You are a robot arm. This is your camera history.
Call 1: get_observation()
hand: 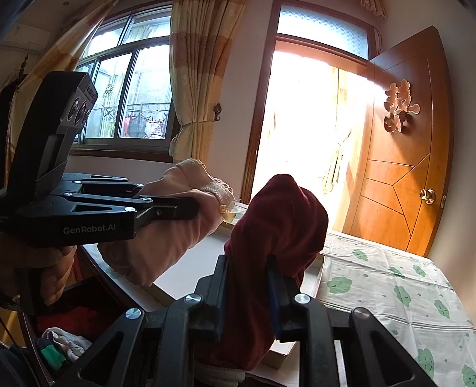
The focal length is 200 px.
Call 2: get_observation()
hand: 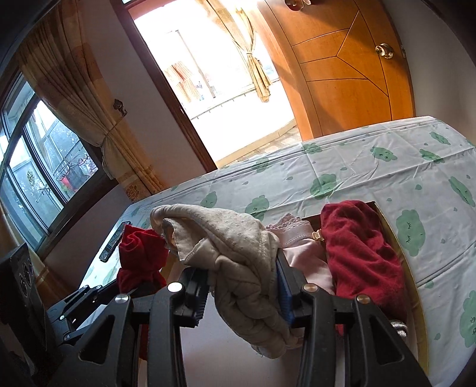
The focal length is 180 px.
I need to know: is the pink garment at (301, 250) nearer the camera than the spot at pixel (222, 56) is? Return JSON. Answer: {"answer": true}
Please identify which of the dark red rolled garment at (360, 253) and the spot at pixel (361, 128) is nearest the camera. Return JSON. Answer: {"answer": "dark red rolled garment at (360, 253)"}
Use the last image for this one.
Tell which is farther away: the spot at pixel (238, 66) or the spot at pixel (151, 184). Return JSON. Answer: {"answer": "spot at pixel (238, 66)"}
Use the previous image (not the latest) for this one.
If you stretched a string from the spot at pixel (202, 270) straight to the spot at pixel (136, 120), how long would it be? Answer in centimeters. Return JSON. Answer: {"answer_cm": 154.9}
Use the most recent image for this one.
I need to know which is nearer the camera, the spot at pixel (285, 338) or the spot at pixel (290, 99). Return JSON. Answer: {"answer": "spot at pixel (285, 338)"}
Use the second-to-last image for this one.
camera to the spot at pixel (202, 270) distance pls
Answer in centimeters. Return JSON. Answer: {"answer_cm": 30.2}
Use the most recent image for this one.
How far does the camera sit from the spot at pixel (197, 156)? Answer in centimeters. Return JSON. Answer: {"answer_cm": 106.3}
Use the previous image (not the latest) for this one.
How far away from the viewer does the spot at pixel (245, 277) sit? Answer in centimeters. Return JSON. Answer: {"answer_cm": 10.0}
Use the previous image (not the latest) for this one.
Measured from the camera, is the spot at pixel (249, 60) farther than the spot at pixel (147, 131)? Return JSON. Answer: {"answer": false}
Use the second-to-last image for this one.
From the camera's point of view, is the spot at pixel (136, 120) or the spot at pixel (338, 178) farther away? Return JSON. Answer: {"answer": "spot at pixel (338, 178)"}
